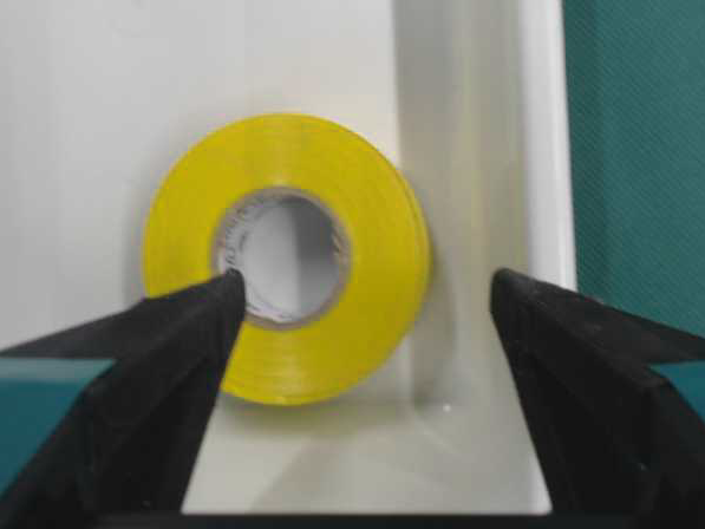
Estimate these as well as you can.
point (549,334) or point (49,320) farther away	Point (49,320).
the yellow tape at (287,258) range from camera	20.2 cm.
point (147,389) depth (from camera)	11.4 cm.
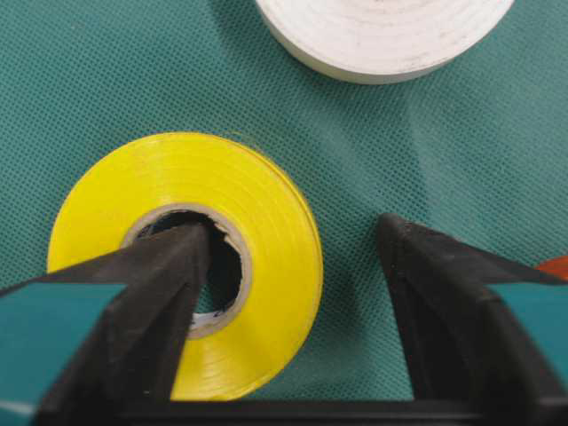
the yellow tape at (280,257) range from camera	14.7 cm.
point (303,90) depth (from camera)	16.4 cm.
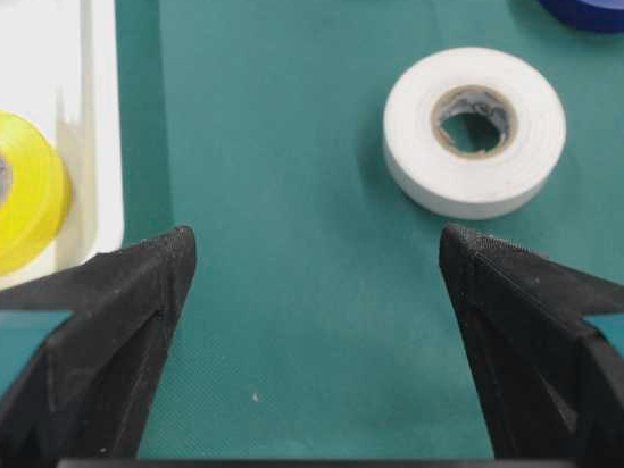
the white roll at (473,131) range from camera	33.0 cm.
point (413,400) depth (from camera)	28.7 cm.
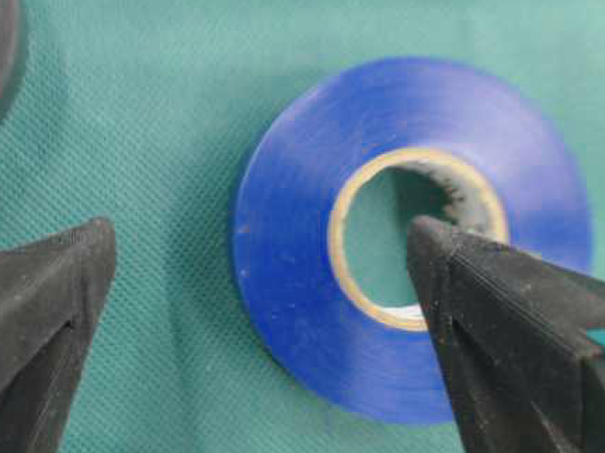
the blue tape roll at (284,254) range from camera	17.6 cm.
point (0,271) depth (from camera)	12.6 cm.
